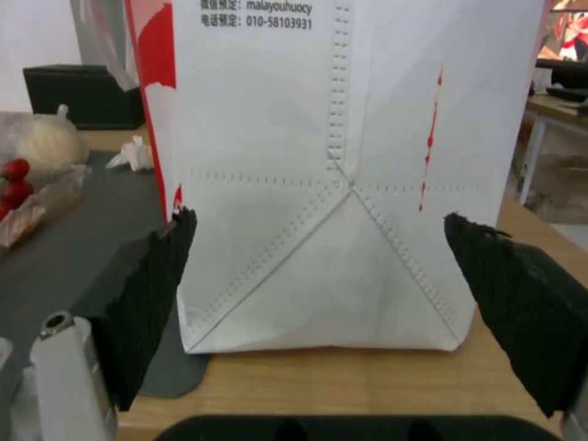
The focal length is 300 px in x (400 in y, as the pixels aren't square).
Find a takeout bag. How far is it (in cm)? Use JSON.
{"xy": [321, 129], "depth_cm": 16.3}
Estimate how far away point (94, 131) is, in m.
0.653
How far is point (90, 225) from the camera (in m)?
0.370
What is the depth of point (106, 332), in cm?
7.4
